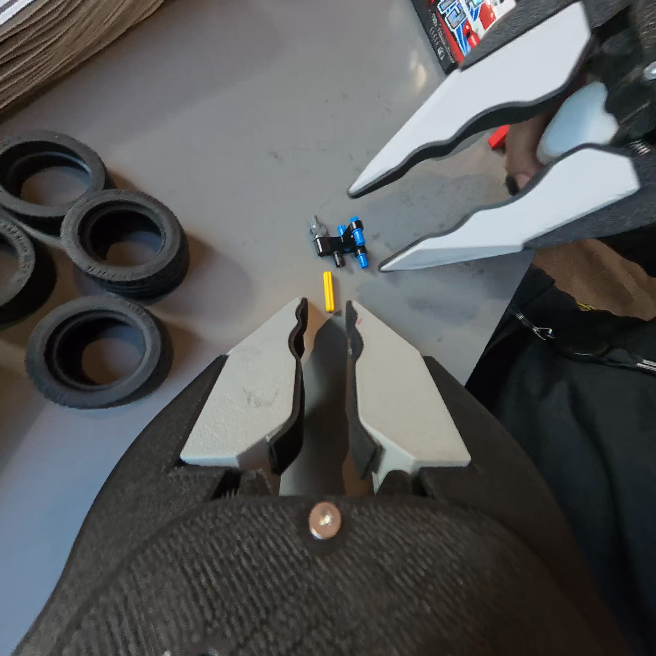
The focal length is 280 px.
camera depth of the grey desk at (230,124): 164 mm
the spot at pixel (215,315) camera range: 140 mm
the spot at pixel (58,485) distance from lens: 109 mm
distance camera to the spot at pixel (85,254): 108 mm
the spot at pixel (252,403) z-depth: 77 mm
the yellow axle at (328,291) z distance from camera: 157 mm
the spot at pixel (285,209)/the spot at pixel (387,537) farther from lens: the spot at pixel (285,209)
